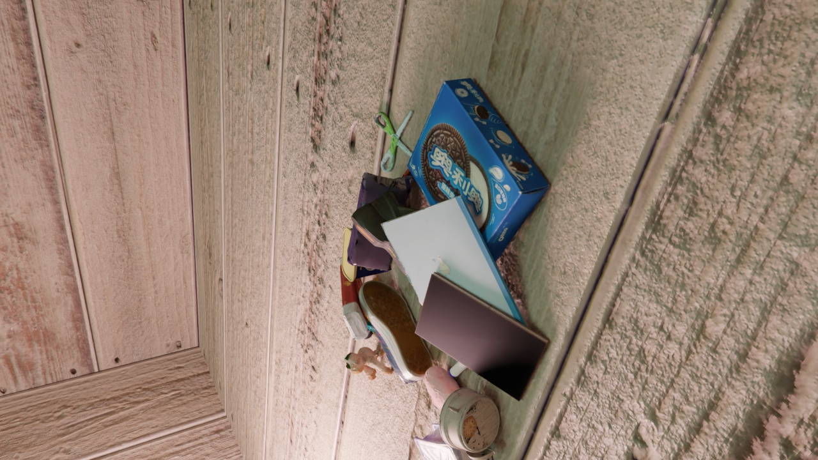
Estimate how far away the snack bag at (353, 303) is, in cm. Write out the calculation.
Endpoints: (340, 265), (354, 339)
Physical size ≈ 16.6 cm
Size in pixels = sqrt((354 - 340)^2 + (339 - 265)^2) = 75 px
Focal length ≈ 590 px
Distance = focal length * physical size / size in pixels = 590 * 16.6 / 75 = 130.6 cm
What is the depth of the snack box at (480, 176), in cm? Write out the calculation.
Endpoints: (431, 108), (519, 228)
Physical size ≈ 23.4 cm
Size in pixels = sqrt((519 - 431)^2 + (228 - 108)^2) = 149 px
Distance = focal length * physical size / size in pixels = 590 * 23.4 / 149 = 92.7 cm
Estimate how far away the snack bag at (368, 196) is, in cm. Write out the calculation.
Endpoints: (387, 177), (365, 276)
Physical size ≈ 19.4 cm
Size in pixels = sqrt((387 - 365)^2 + (276 - 177)^2) = 101 px
Distance = focal length * physical size / size in pixels = 590 * 19.4 / 101 = 113.3 cm
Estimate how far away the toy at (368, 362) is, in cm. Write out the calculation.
Endpoints: (346, 367), (385, 354)
Physical size ≈ 9.4 cm
Size in pixels = sqrt((385 - 346)^2 + (367 - 354)^2) = 41 px
Distance = focal length * physical size / size in pixels = 590 * 9.4 / 41 = 135.3 cm
